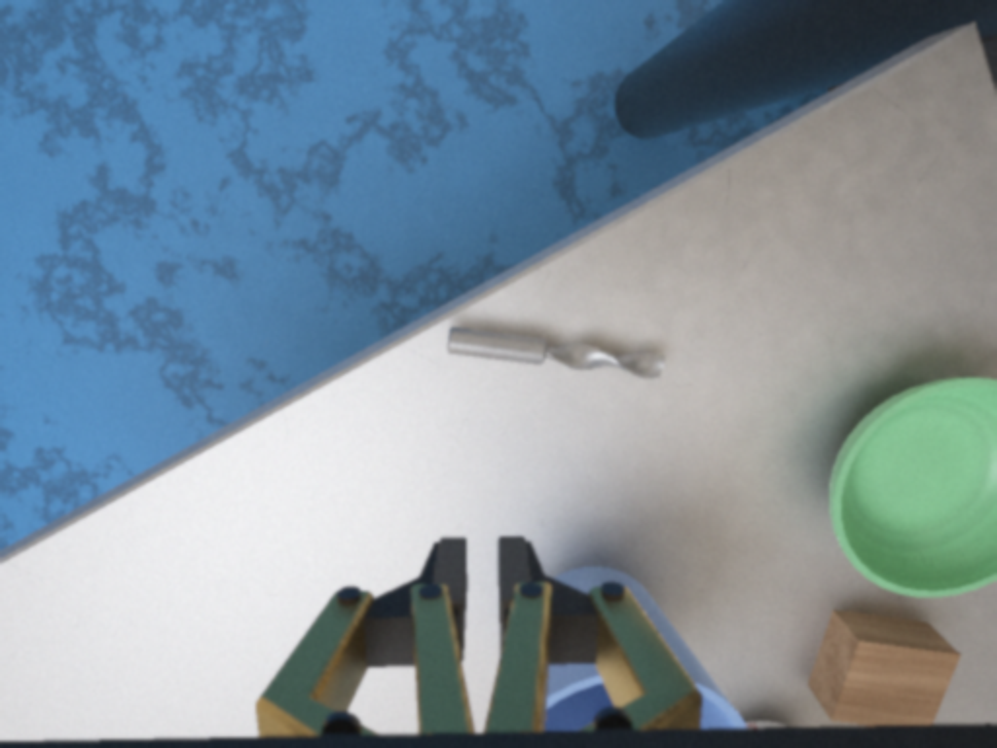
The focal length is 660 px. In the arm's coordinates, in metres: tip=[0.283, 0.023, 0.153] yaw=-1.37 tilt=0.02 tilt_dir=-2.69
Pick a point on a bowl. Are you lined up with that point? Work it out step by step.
Bowl: pixel (922, 489)
Where the gripper would land: (482, 394)
Offset right in the image: about 0.185 m
Offset up in the image: about -0.043 m
Image right, in the arm's axes = (cos(yaw), sin(yaw)) = (cos(-1.37), sin(-1.37)) = (0.199, -0.980)
Image up, in the arm's axes = (-sin(yaw), cos(yaw)) = (0.980, 0.199)
Move = offset right * image right + offset up * image up = 0.185 * (0.199, -0.980) + (-0.043) * (0.980, 0.199) = (-0.005, -0.190) m
Target = tip + move = (0.283, 0.023) + (-0.005, -0.190) = (0.278, -0.167) m
Distance to move = sqrt((-0.005)^2 + (-0.190)^2) = 0.190 m
Lined up (within 0.02 m)? 0.190 >= 0.02, so no
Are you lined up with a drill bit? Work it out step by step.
Drill bit: pixel (540, 351)
Where the gripper would land: (482, 394)
Offset right in the image: about 0.022 m
Offset up in the image: about 0.020 m
Image right, in the arm's axes = (cos(yaw), sin(yaw)) = (cos(-1.37), sin(-1.37)) = (0.199, -0.980)
Image up, in the arm's axes = (-sin(yaw), cos(yaw)) = (0.980, 0.199)
Move = offset right * image right + offset up * image up = 0.022 * (0.199, -0.980) + 0.020 * (0.980, 0.199) = (0.024, -0.018) m
Target = tip + move = (0.283, 0.023) + (0.024, -0.018) = (0.307, 0.005) m
Distance to move = sqrt(0.024^2 + (-0.018)^2) = 0.030 m
Lined up (within 0.02 m)? 0.030 >= 0.02, so no
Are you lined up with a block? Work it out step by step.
Block: pixel (881, 671)
Where the gripper would land: (482, 394)
Offset right in the image: about 0.169 m
Offset up in the image: about -0.119 m
Image right, in the arm's axes = (cos(yaw), sin(yaw)) = (cos(-1.37), sin(-1.37)) = (0.199, -0.980)
Image up, in the arm's axes = (-sin(yaw), cos(yaw)) = (0.980, 0.199)
Move = offset right * image right + offset up * image up = 0.169 * (0.199, -0.980) + (-0.119) * (0.980, 0.199) = (-0.083, -0.189) m
Target = tip + move = (0.283, 0.023) + (-0.083, -0.189) = (0.200, -0.166) m
Distance to move = sqrt((-0.083)^2 + (-0.189)^2) = 0.206 m
Lined up (within 0.02 m)? 0.206 >= 0.02, so no
